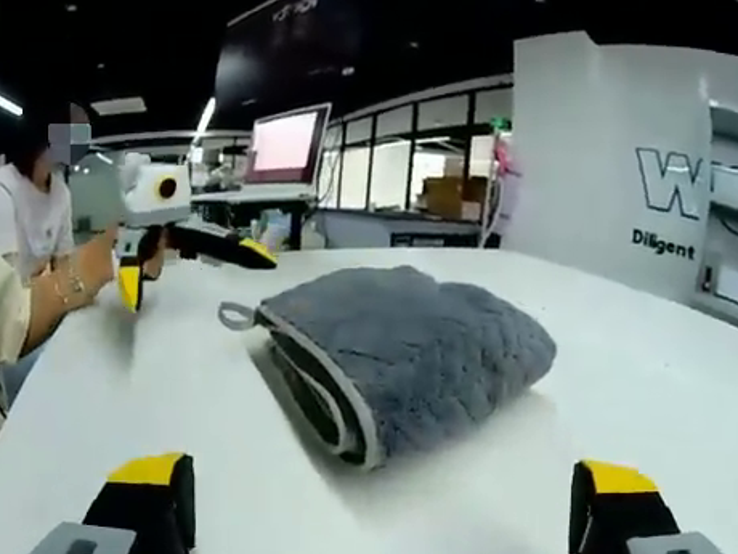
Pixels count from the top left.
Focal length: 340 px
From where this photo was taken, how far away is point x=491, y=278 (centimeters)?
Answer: 64.1
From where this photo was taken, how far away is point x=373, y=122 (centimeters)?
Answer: 503.6
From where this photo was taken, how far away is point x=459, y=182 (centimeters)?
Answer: 316.2
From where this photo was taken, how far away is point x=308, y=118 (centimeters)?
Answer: 83.6
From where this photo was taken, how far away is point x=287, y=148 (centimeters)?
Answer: 88.1
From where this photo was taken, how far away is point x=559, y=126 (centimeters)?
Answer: 219.6
